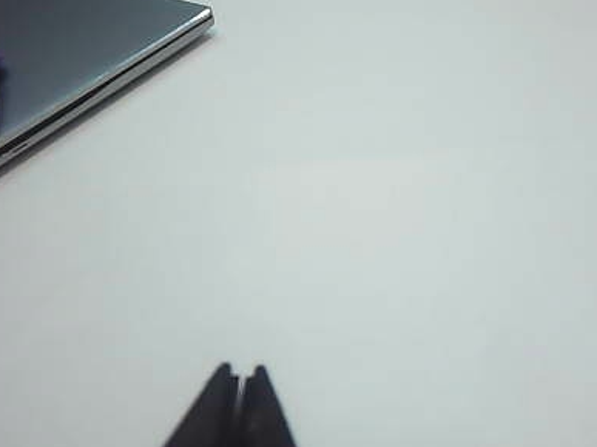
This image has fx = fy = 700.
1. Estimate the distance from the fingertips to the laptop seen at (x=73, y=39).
0.416 meters
